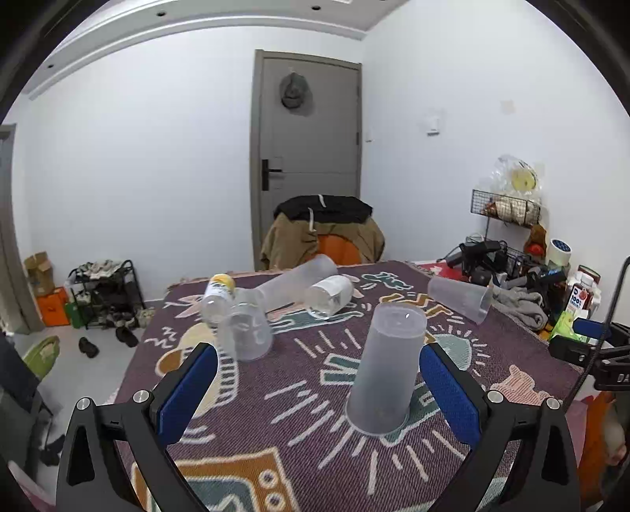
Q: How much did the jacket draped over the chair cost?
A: I can't tell the jacket's price from a photo.
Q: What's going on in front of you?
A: My two blue-padded gripper jaws are open over a table with a patterned cloth, where translucent cups and white bottles stand or lie, in a white-walled room with a grey door and a jacket-covered chair.
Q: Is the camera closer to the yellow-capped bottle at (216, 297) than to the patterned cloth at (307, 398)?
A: no
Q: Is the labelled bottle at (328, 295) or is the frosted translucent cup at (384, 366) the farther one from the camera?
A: the labelled bottle
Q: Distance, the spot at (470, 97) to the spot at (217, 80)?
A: 1.641 m
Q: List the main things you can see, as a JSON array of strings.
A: ["translucent cups", "white bottles", "patterned cloth", "table", "chair with jackets over it", "door", "cap hanging on the door", "wire basket", "shoe rack", "shoes", "cardboard box", "gripper jaws with blue pads"]
